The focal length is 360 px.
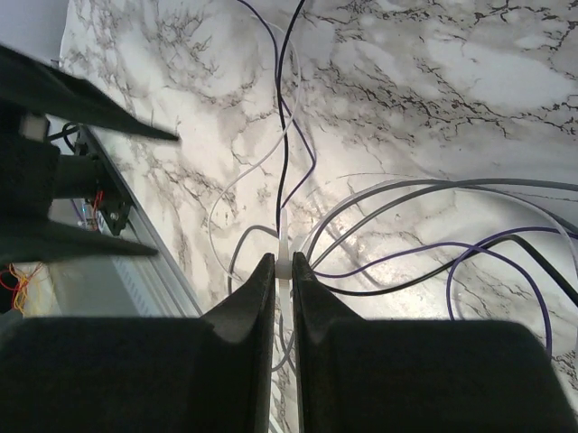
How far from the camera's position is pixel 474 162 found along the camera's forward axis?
0.610ft

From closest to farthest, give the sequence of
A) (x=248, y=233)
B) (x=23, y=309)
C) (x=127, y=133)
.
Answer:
(x=127, y=133)
(x=248, y=233)
(x=23, y=309)

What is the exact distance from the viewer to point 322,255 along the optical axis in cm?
25.6

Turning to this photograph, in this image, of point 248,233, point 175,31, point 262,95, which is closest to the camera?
point 262,95

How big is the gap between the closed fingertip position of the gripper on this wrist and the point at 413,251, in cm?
10.0

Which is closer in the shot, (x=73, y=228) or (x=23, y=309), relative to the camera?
(x=73, y=228)

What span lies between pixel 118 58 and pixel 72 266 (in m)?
0.392

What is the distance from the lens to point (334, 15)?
238 mm

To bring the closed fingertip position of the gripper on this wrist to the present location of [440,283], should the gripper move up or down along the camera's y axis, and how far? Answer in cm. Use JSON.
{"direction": "down", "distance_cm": 1.9}

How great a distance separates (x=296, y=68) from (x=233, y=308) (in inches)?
8.70

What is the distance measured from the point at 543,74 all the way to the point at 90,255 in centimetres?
21.5

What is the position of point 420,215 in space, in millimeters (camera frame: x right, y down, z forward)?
(76, -2, 207)

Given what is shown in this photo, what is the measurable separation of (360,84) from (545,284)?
0.503ft

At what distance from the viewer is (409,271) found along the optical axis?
0.700 ft

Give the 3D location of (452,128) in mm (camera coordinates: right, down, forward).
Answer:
(88, -49, 192)

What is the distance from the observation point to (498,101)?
17.7cm

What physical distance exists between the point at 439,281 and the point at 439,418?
190mm

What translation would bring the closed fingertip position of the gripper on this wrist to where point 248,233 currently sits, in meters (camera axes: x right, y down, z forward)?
(-0.031, -0.005, 0.160)

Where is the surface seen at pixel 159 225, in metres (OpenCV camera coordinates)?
(-0.155, 0.009, 0.416)

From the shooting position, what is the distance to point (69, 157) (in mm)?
498

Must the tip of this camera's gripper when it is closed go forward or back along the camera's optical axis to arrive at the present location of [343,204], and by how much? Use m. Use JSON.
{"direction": "forward", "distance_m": 0.093}

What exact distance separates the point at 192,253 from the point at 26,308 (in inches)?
26.57

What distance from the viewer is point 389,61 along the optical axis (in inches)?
8.42

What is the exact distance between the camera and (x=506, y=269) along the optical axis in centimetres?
17.9

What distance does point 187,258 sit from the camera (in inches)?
14.95

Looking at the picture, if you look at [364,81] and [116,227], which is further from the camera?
[116,227]

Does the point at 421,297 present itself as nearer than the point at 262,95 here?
Yes
